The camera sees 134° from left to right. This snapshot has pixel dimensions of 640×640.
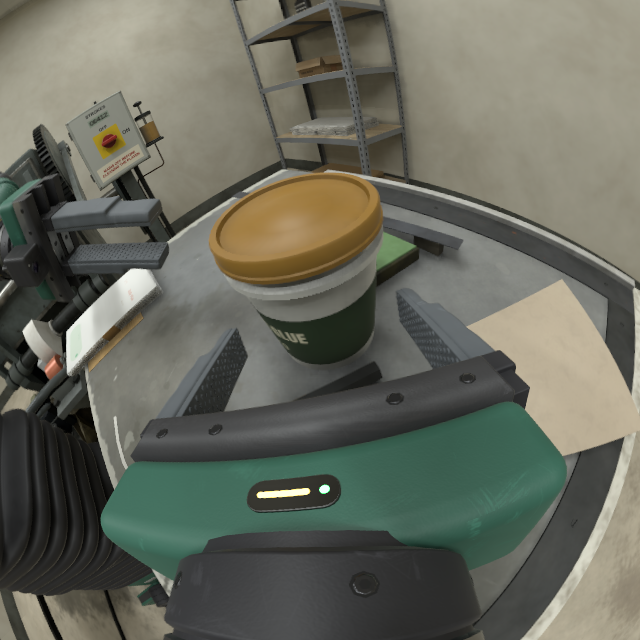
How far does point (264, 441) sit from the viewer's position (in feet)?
0.205

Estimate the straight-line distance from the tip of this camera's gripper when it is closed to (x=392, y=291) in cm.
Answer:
14.3

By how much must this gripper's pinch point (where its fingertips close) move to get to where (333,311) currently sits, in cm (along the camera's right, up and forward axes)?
(1.0, 0.9, -0.5)

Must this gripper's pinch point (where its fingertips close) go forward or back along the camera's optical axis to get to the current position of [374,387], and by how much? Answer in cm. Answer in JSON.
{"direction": "back", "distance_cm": 11.3}

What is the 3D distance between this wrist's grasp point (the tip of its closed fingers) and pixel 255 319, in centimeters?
14.9

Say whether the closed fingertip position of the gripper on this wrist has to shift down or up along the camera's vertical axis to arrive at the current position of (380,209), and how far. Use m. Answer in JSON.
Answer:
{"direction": "up", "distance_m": 0.073}

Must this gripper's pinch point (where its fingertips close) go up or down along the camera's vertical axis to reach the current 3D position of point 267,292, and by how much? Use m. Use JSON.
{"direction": "up", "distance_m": 0.019}

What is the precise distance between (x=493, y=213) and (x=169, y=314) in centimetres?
51.1

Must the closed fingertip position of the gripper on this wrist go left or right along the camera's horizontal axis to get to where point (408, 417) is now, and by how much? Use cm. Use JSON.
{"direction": "right", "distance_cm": 2.2}

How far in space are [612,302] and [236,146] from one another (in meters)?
2.851

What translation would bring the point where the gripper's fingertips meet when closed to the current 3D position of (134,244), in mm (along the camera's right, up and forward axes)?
(-153, 66, 0)

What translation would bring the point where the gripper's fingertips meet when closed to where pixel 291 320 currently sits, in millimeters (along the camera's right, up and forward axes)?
(-18, 3, -1)

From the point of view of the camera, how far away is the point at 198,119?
1806 mm

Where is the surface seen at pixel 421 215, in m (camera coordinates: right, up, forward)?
(0.157, 0.162, 0.383)

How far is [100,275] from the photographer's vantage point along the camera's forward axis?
0.908 metres

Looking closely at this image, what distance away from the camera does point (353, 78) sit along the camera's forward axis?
3.305 feet

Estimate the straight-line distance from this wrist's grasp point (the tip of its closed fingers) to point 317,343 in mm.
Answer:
27

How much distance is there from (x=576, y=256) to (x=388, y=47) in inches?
68.09

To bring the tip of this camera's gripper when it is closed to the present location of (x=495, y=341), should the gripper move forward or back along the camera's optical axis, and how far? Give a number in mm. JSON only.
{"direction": "forward", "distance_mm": 41}

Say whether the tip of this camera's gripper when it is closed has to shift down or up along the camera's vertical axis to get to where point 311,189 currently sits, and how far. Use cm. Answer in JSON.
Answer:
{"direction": "up", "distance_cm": 10.3}
